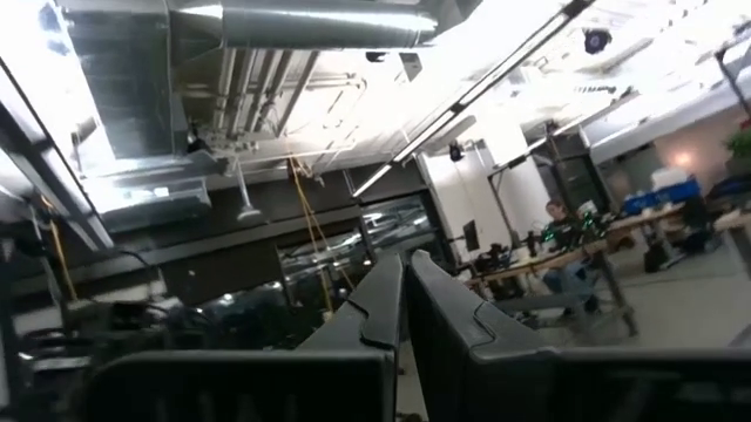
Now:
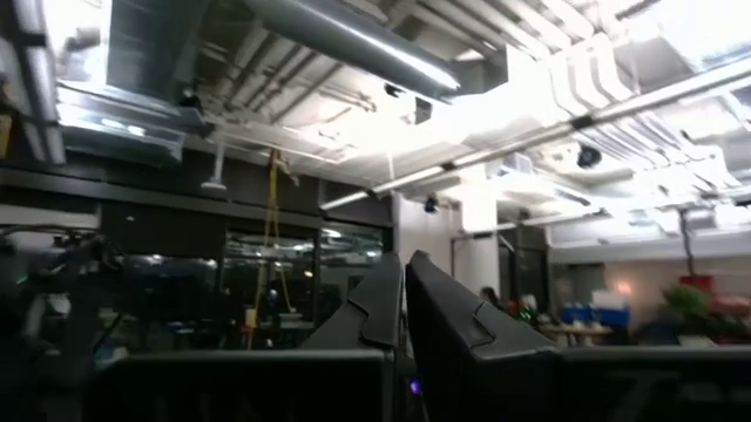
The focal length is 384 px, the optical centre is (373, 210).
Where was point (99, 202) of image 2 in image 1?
[158, 268]
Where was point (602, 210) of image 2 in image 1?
[629, 89]
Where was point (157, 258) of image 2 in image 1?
[229, 298]
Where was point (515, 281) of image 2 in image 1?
[567, 194]
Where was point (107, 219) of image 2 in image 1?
[170, 281]
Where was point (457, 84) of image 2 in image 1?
[433, 24]
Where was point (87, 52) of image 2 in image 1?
[90, 138]
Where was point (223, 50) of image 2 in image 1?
[203, 86]
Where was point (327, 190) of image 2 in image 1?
[353, 177]
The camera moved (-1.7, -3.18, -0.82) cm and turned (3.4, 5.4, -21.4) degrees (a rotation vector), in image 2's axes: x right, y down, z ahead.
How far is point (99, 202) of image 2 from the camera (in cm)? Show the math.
Match in image 1: (158, 268)
Lens distortion: small
With the camera's turn undone = (158, 268) rotated by (-3.4, -5.4, 21.4) degrees = (96, 200)
Parallax in x = 96 - 99 = -3 px, too small to triangulate
Depth ~ 375.6 cm
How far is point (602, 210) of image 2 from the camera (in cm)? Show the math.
Match in image 1: (629, 89)
Lens distortion: small
With the camera's turn undone = (629, 89) rotated by (-3.4, -5.4, 21.4) degrees = (598, 207)
Parallax in x = 598 - 602 = -4 px, too small to triangulate
Depth ~ 470.3 cm
